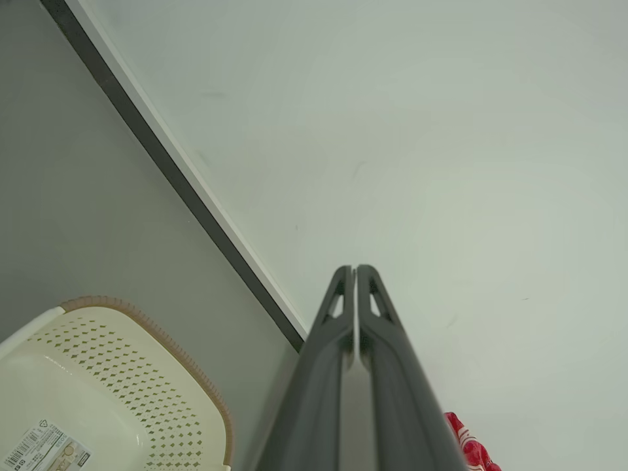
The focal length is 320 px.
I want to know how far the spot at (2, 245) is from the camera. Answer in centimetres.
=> It's about 41.7 cm away.
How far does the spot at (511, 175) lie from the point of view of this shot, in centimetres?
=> Roughly 51.9 cm.
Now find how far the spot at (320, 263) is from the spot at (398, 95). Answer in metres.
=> About 0.375 m apart.
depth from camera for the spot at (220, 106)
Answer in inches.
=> Maybe 22.9 in.
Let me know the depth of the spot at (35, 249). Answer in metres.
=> Roughly 0.448 m.
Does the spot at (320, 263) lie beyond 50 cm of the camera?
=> yep
